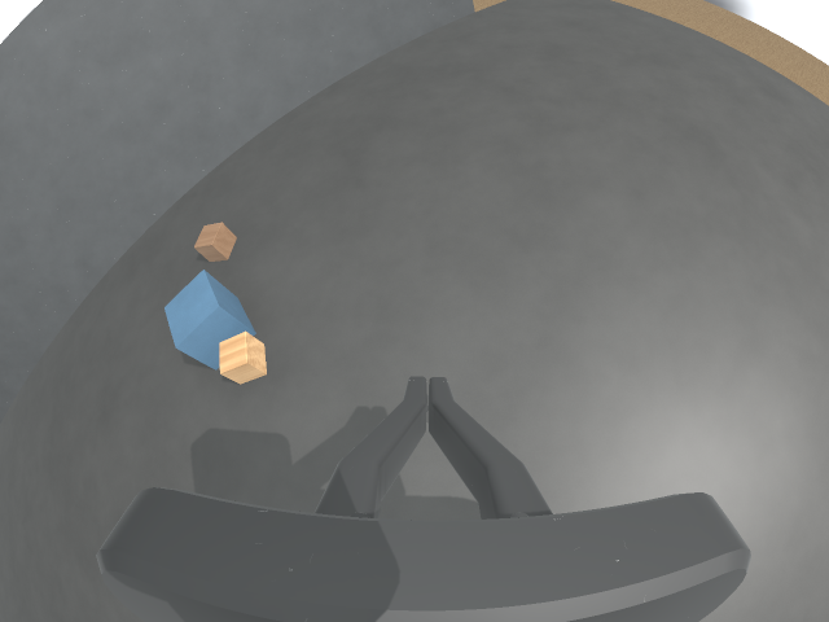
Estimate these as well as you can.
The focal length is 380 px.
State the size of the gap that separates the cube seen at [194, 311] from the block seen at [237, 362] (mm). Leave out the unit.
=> 5
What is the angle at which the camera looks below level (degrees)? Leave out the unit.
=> 59
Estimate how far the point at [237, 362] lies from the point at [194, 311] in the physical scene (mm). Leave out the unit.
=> 52
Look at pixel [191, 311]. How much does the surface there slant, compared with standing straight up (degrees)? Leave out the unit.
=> 90
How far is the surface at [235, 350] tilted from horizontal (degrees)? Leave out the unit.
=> 0
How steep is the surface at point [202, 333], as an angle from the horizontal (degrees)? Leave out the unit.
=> 89
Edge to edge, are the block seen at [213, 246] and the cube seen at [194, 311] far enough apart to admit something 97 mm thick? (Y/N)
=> N
